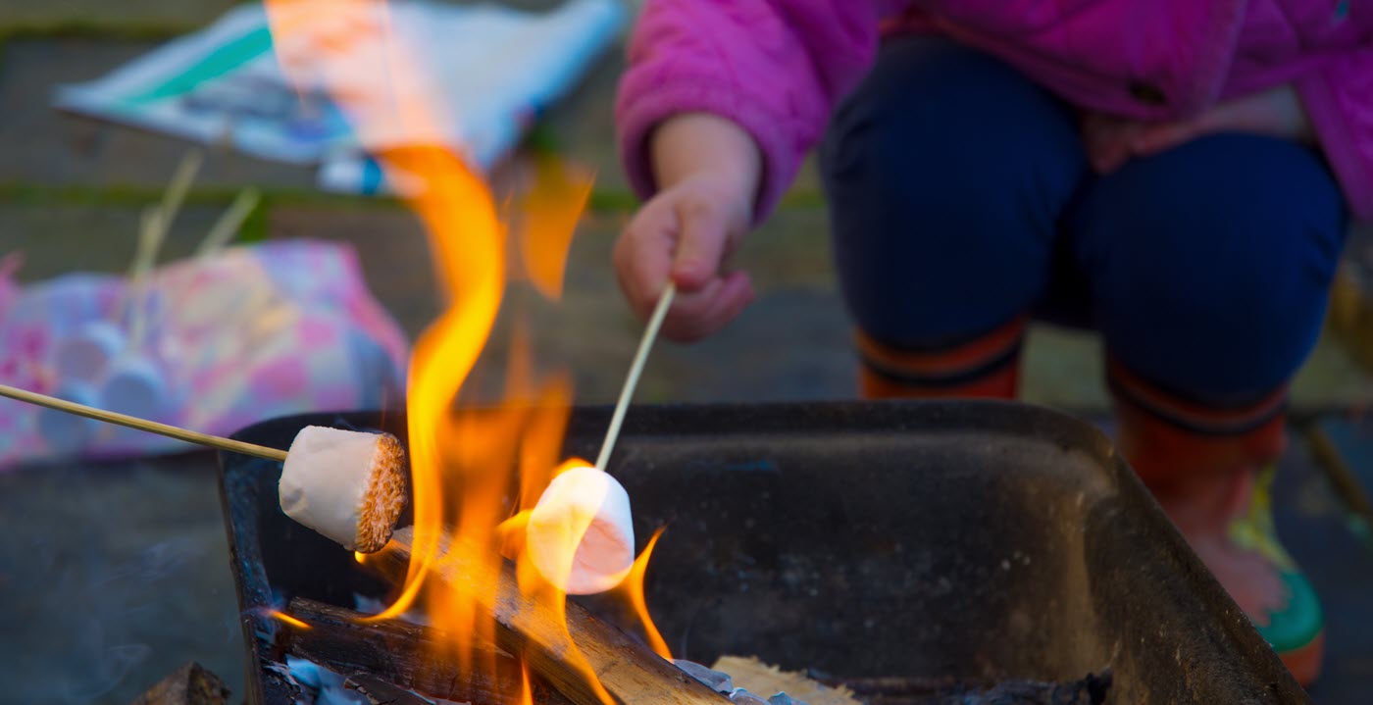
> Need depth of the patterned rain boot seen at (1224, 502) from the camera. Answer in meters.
Roughly 0.761 meters.
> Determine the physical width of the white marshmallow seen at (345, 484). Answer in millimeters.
31 millimeters wide.
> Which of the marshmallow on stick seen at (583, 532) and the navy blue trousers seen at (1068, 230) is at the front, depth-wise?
Closer: the marshmallow on stick
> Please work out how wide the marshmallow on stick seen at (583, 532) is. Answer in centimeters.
3.1 centimeters or so.
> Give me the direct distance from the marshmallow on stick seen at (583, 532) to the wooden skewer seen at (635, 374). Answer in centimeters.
Roughly 8.2 centimeters in a straight line.
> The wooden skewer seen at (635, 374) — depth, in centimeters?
That's 59.9 centimeters.
